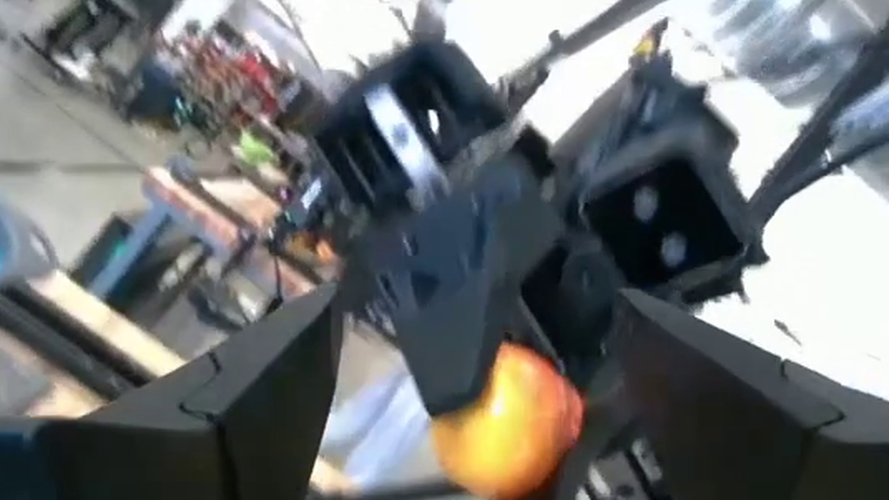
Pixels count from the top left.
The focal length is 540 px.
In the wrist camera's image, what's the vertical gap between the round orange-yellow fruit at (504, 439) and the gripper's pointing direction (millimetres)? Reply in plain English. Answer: Approximately 23mm down.
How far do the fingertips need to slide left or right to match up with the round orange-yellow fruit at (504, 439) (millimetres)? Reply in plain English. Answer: I'd say 5mm to the right.
